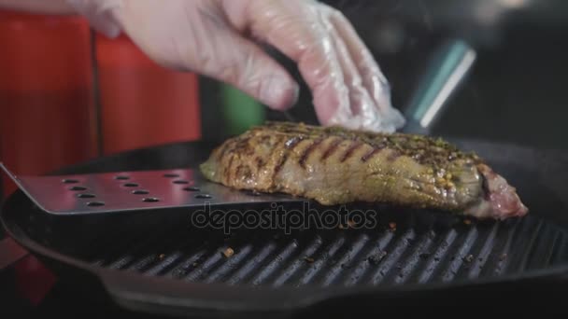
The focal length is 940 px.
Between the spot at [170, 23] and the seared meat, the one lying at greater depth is the spot at [170, 23].
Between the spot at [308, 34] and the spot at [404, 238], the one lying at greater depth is the spot at [308, 34].
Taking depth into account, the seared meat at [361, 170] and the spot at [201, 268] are 11 cm apart.
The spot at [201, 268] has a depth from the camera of 48 cm.
